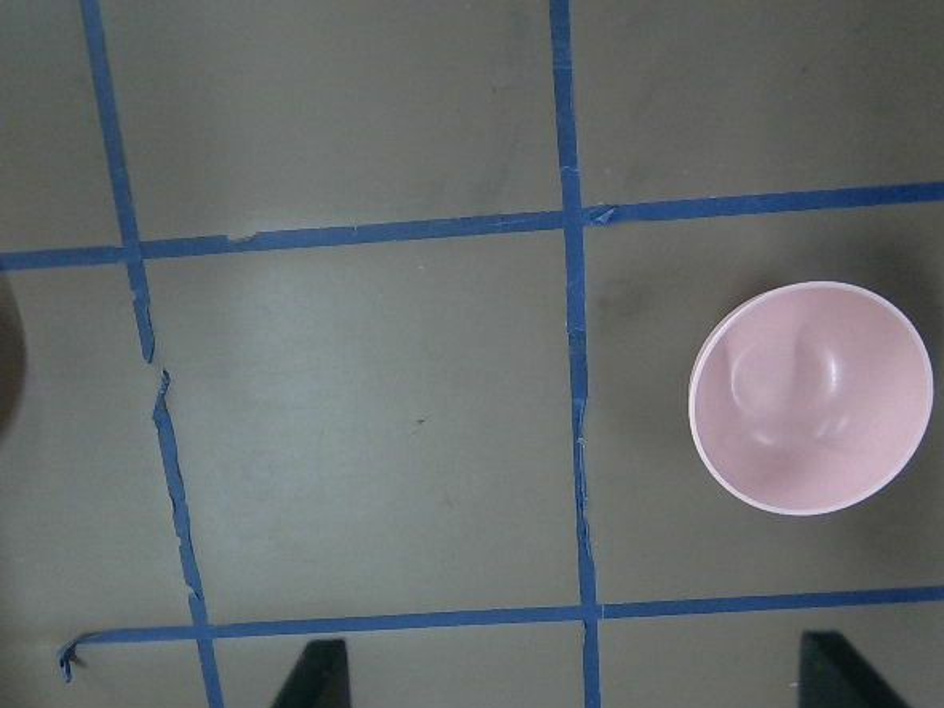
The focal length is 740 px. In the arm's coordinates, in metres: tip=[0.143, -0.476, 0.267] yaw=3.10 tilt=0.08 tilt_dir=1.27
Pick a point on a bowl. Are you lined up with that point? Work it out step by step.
Bowl: at (810, 398)
Going straight down, the gripper lands at: (547, 405)
Error right in the picture ~ 0.145 m
Error up in the picture ~ 0.001 m
Picture right, in the arm's axes = (cos(yaw), sin(yaw)) = (cos(3.10), sin(3.10)) = (-0.999, 0.042)
Picture up, in the arm's axes = (-sin(yaw), cos(yaw)) = (-0.042, -0.999)
Move = error right * picture right + error up * picture up = 0.145 * (-0.999, 0.042) + 0.001 * (-0.042, -0.999) = (-0.145, 0.005) m
New position = tip + move = (0.143, -0.476) + (-0.145, 0.005) = (-0.002, -0.471) m
Distance to move = sqrt((-0.145)**2 + 0.005**2) = 0.145 m
Lined up (within 0.02 m)? 0.145 >= 0.02, so no
